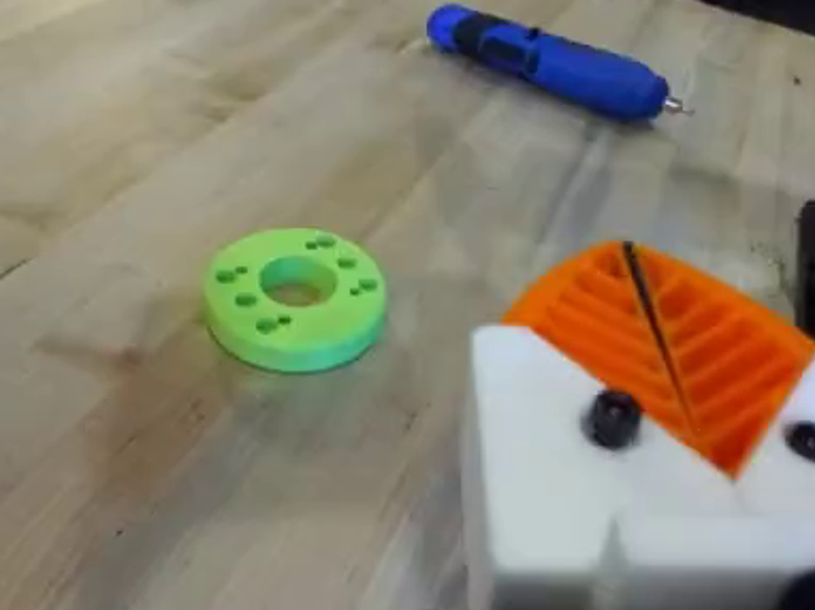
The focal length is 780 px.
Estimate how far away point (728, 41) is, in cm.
80.6
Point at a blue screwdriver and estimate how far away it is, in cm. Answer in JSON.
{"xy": [598, 79], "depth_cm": 60.0}
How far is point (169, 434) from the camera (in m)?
0.324
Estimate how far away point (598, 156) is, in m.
0.573
